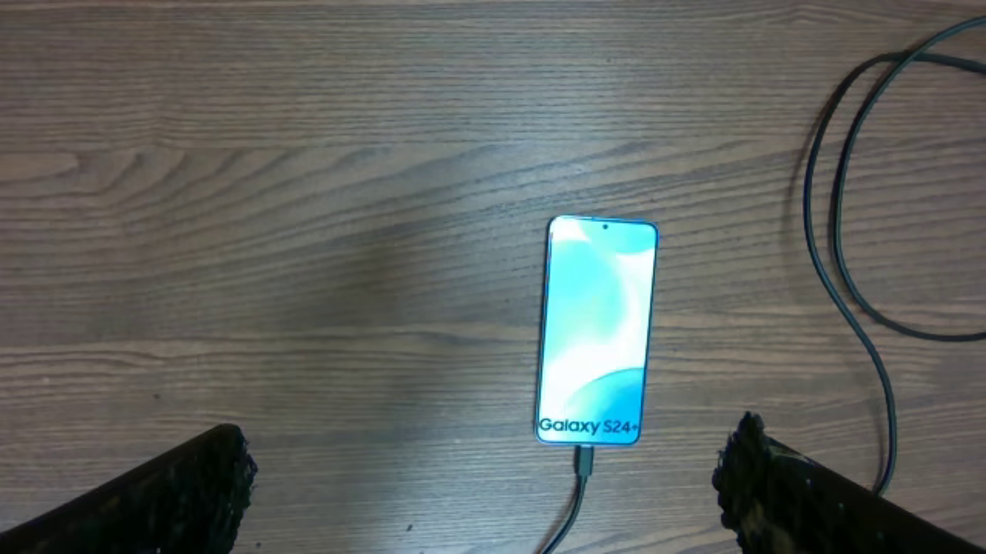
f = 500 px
How far left/right must the TCP travel to sit in line with the phone at <601, 266>?
A) 7 centimetres to the left
B) 7 centimetres to the right
B
How far does the hand have to reach forward to get level with the phone at <601, 266>?
A) 47 centimetres
B) 24 centimetres
C) 12 centimetres
B
